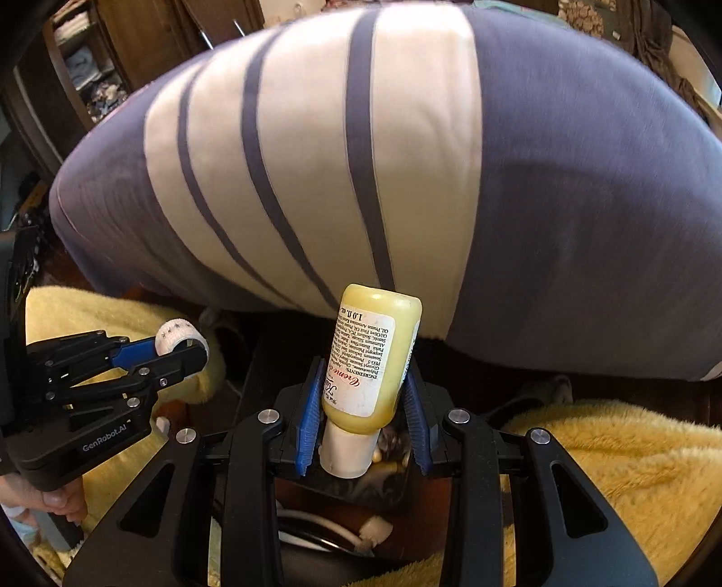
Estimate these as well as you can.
[request] 2.3 inches of clearance, enough for the bottle at (377, 324)? Answer yes or no.
[reply] Yes.
